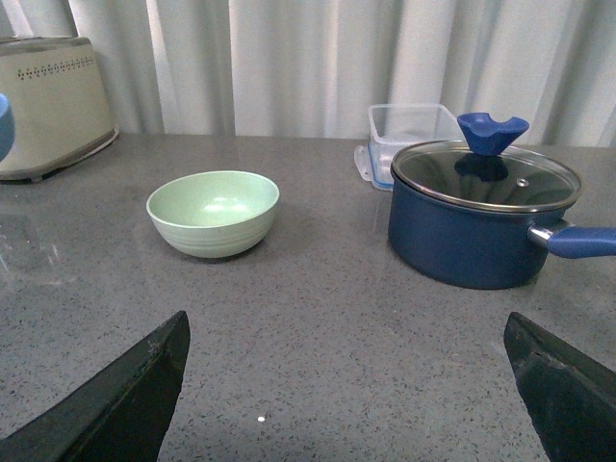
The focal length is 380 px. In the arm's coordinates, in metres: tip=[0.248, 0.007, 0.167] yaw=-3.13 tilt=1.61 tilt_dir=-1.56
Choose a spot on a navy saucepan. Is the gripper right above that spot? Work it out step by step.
Navy saucepan: pixel (472, 226)
Going straight down, the gripper lands: below the picture
Gap right in the picture ≈ 0.125 m
Gap up in the picture ≈ 0.207 m
Picture right, in the arm's axes = (cos(yaw), sin(yaw)) = (cos(-3.13), sin(-3.13)) = (-1.000, -0.012)
Picture up, in the arm's axes = (-sin(yaw), cos(yaw)) = (0.012, -1.000)
Move = gap right · picture right + gap up · picture up = 0.125 · (-1.000, -0.012) + 0.207 · (0.012, -1.000) = (-0.123, -0.208) m
Goal = tip + move = (0.248, 0.007) + (-0.123, -0.208) = (0.125, -0.201) m
Length of the move = √((-0.123)² + (-0.208)²) = 0.242 m
Lined up (within 0.02 m)? 0.242 ≥ 0.02, so no
